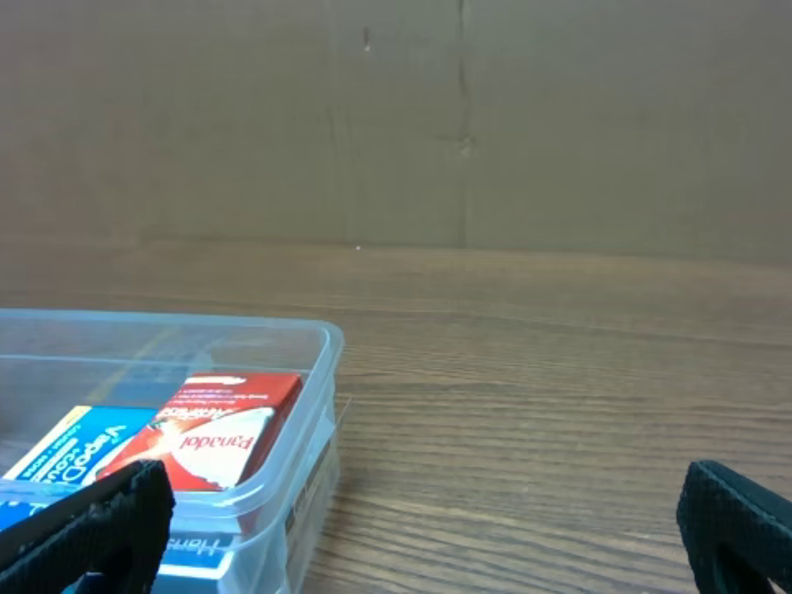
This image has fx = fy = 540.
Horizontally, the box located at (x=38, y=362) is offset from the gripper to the left.
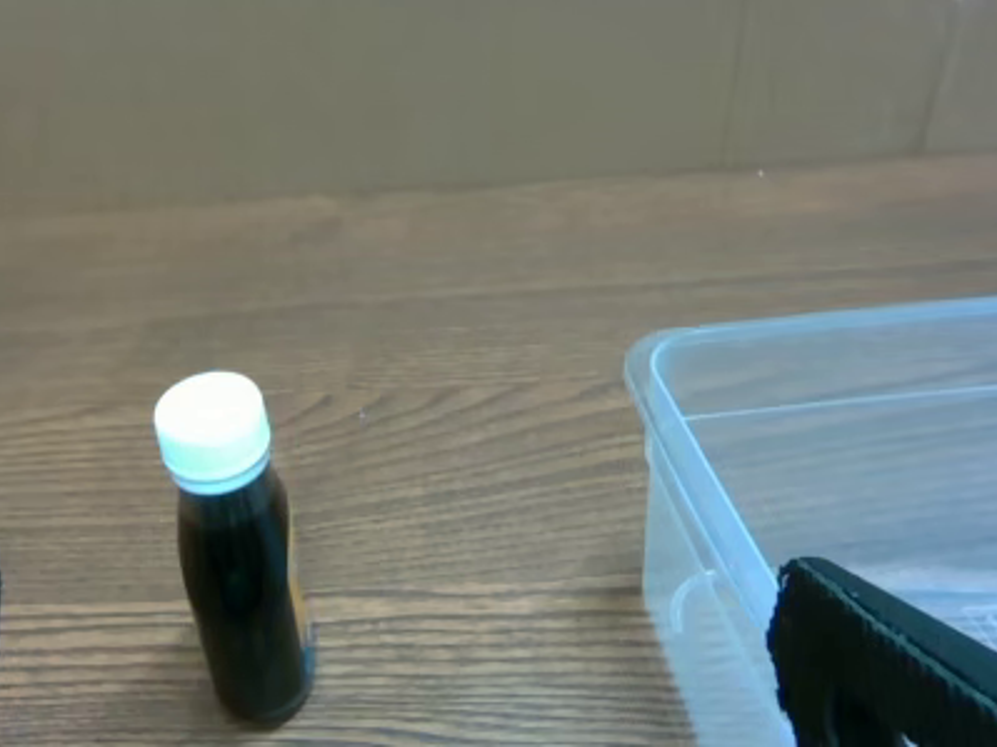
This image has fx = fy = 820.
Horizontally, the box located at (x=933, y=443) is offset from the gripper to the right.
